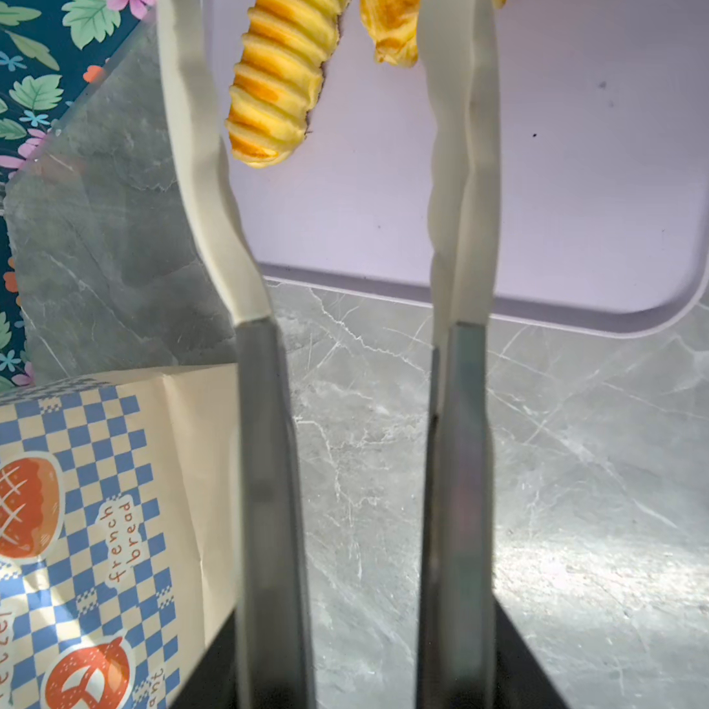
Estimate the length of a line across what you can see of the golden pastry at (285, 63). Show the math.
Real span ≈ 5.6 cm
Endpoints: (243, 53), (322, 73)
Span in pixels = √((322 - 243)² + (73 - 53)²) = 81 px
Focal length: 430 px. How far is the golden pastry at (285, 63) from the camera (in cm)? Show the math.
Depth = focal length · real span / span in pixels = 430 · 5.6 / 81 = 29.7 cm
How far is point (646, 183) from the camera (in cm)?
21.6
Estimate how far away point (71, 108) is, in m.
0.567
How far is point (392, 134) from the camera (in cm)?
29.2
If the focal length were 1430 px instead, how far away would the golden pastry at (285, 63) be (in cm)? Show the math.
Depth = focal length · real span / span in pixels = 1430 · 5.6 / 81 = 98.9 cm
